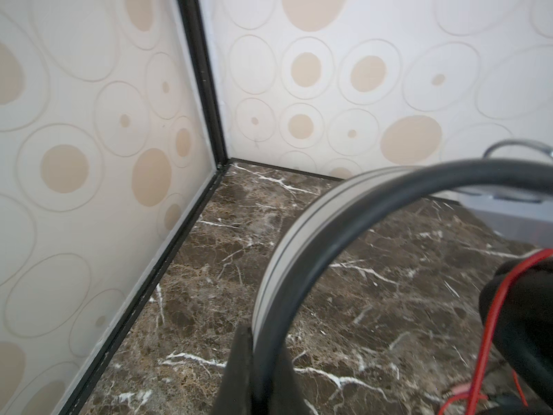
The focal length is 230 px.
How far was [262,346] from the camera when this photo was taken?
0.064m

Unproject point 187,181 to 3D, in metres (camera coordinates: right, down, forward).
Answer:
(-0.216, -0.060, 0.541)

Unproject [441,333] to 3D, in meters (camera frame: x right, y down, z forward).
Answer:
(0.239, 0.172, 0.362)

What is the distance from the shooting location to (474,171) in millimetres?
69

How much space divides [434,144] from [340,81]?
0.220 meters

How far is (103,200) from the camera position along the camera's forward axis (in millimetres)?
332

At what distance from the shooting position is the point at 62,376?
0.319 metres

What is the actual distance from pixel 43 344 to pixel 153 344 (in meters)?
0.139

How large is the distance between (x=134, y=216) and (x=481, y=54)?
0.614 metres

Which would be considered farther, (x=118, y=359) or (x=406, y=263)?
(x=406, y=263)

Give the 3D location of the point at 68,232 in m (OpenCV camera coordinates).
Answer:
(-0.283, 0.032, 0.291)

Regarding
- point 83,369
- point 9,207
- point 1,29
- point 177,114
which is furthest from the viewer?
point 177,114

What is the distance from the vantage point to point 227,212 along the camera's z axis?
0.500 metres

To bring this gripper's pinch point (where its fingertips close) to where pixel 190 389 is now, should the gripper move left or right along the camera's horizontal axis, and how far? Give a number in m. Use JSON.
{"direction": "left", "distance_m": 0.108}

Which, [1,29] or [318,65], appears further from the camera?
[318,65]

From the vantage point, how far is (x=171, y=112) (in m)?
0.445

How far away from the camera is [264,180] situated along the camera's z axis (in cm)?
56.5

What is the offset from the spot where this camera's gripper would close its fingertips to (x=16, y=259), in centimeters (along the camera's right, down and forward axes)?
(-28.8, 0.4, 14.5)

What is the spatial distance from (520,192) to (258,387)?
90 mm

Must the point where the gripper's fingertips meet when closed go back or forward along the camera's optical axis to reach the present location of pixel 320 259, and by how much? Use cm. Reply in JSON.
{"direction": "back", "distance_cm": 3.1}

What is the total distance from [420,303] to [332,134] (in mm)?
342

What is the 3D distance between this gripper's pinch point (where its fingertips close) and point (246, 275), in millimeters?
326

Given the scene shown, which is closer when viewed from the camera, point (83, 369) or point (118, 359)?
point (118, 359)

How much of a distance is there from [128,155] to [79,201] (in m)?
0.101

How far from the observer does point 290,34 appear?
0.419 m

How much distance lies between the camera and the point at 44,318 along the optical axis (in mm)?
280

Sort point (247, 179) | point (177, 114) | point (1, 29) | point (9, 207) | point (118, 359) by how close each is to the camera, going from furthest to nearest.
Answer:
point (247, 179) > point (177, 114) > point (118, 359) > point (9, 207) > point (1, 29)
